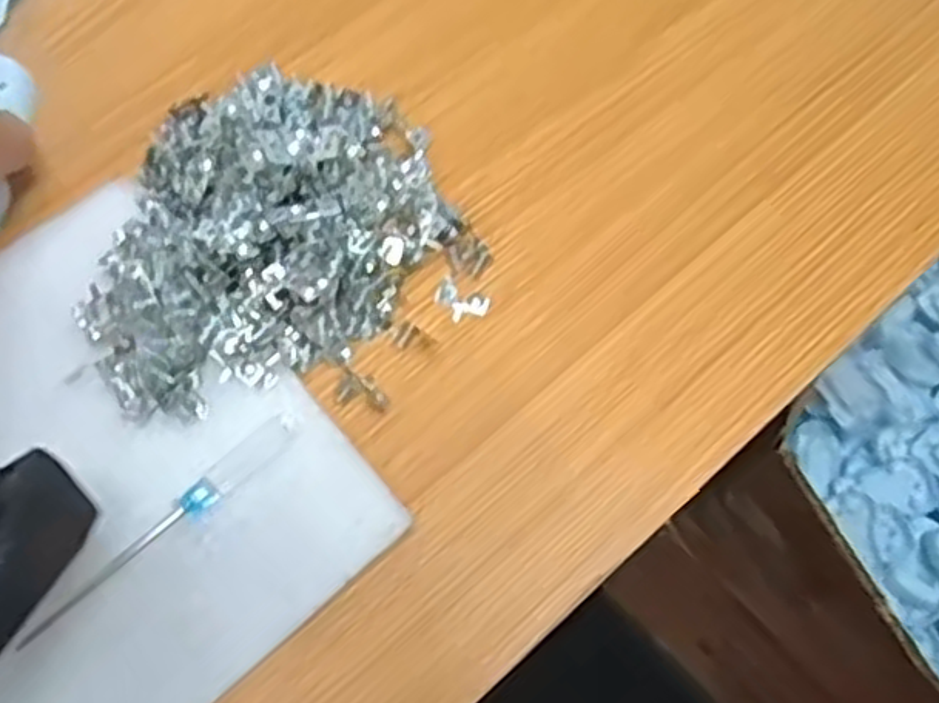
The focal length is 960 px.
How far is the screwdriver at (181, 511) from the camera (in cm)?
33.2
